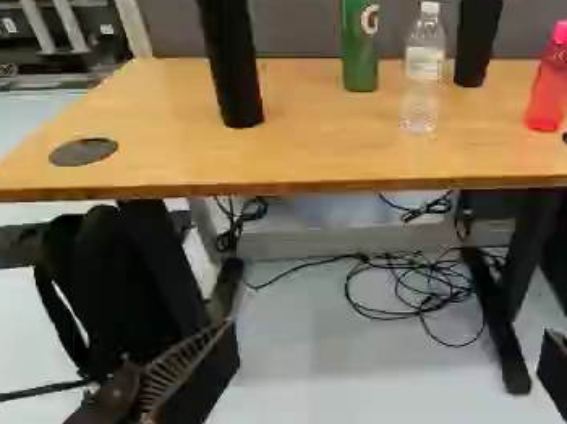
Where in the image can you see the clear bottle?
(423, 70)

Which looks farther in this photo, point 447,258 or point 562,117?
point 447,258

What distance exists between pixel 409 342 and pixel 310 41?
0.898m

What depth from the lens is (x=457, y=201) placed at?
133.9cm

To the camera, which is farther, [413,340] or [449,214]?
[449,214]

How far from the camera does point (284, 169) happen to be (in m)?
0.616

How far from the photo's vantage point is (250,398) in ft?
3.498

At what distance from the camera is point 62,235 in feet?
3.541

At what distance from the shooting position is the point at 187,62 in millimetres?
1106

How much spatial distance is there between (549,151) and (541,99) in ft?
0.340

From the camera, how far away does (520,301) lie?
0.978 meters

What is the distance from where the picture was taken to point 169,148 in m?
0.707

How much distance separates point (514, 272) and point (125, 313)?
1.051 meters

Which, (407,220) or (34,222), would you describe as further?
(34,222)

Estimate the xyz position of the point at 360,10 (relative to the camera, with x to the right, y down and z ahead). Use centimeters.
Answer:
(14.9, -38.5, 76.4)

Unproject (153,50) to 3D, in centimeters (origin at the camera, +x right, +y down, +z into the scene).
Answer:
(-31.7, -40.8, 115.4)

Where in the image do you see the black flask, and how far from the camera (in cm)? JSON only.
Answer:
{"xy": [230, 54], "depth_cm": 67.5}

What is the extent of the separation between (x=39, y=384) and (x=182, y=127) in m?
0.925

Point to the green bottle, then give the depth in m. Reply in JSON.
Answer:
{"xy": [360, 47], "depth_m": 0.804}

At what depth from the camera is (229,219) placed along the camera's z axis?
1.555 meters
